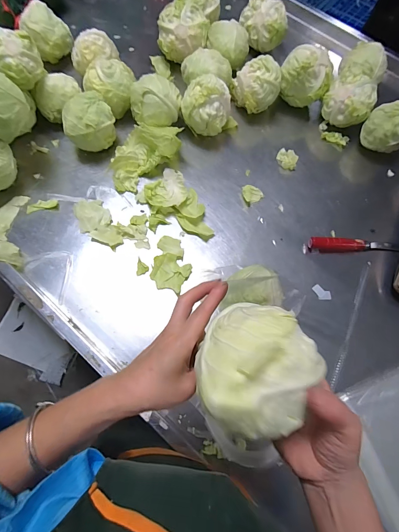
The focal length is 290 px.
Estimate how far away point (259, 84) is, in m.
0.650
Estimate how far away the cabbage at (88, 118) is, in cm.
64.5
